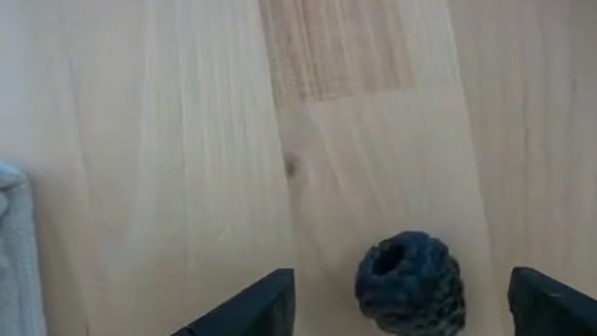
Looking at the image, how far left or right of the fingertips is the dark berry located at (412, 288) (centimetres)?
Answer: 0.4 right
